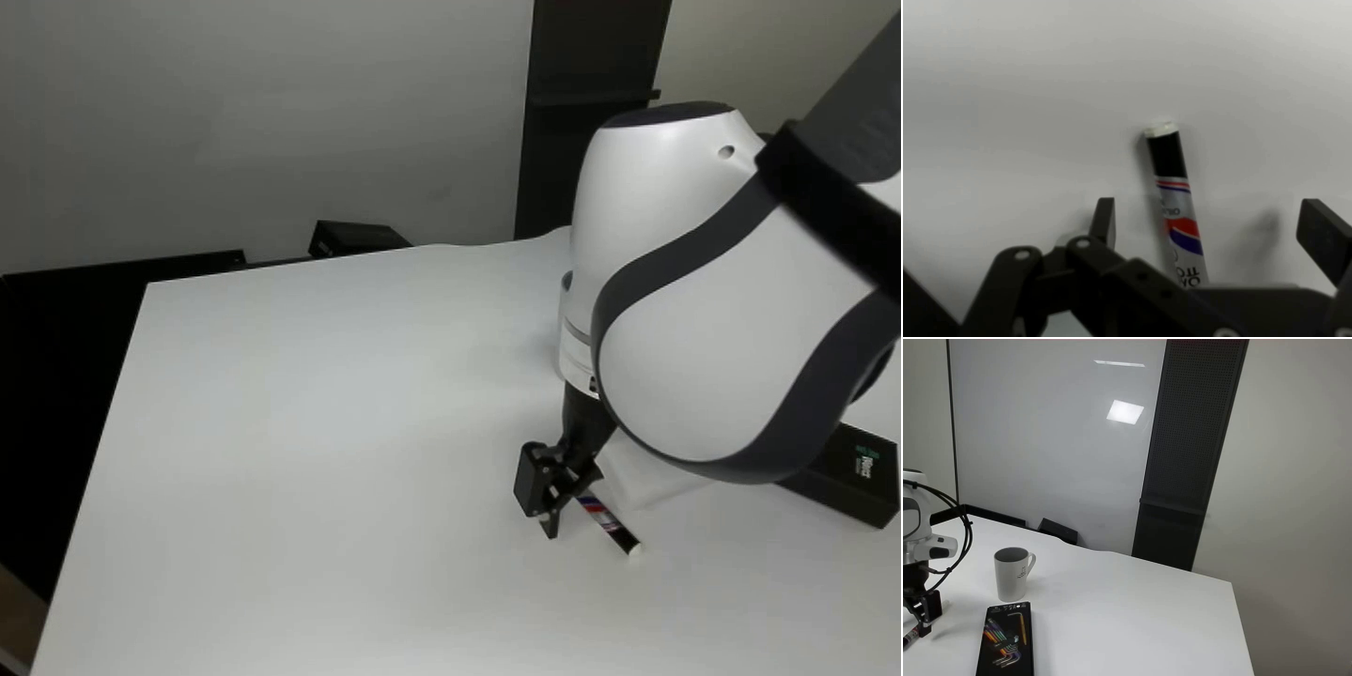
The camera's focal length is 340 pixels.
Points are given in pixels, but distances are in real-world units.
How far would I have to move to get from the point at x=1032, y=163 to the point at x=1277, y=141 in a straight line? Round it. Spell it out.
twelve centimetres
i need the depth for the pen at x=1178, y=202
Round it. Spell it out.
sixteen centimetres
Depth of the point at x=1343, y=71 from the viewer? Round it. Spell it out.
sixteen centimetres
Say the depth of the point at x=1277, y=141. Round it. Spell it out.
seventeen centimetres
distance from camera to the point at x=1233, y=138? Round it. Spell it out.
seventeen centimetres
Estimate the distance from the camera to the point at x=1172, y=265. Round it. Spell it out.
eighteen centimetres
